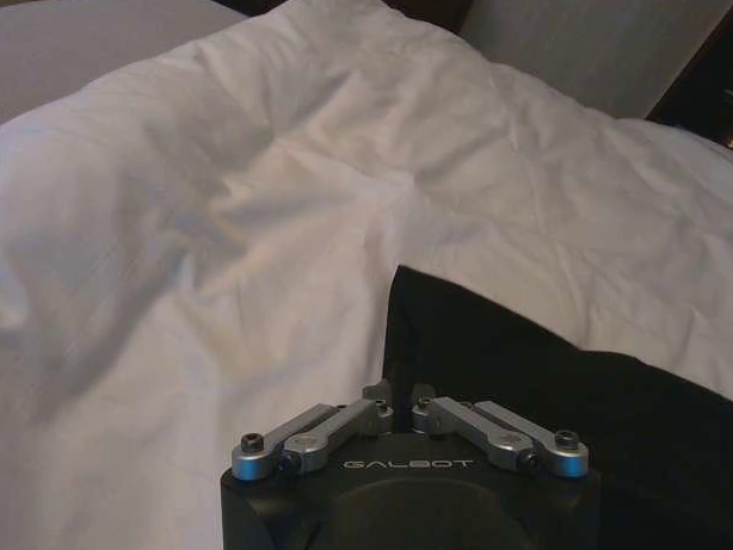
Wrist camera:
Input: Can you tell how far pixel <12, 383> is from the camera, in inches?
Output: About 8 inches.
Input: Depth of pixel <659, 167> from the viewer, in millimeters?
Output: 1063 millimeters.
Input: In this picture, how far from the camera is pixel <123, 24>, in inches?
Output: Looks like 40 inches.
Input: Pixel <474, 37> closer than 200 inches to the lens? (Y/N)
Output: Y
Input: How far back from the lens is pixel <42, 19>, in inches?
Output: 35 inches or so.
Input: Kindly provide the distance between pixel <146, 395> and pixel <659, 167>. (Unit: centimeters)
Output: About 117 centimeters apart.
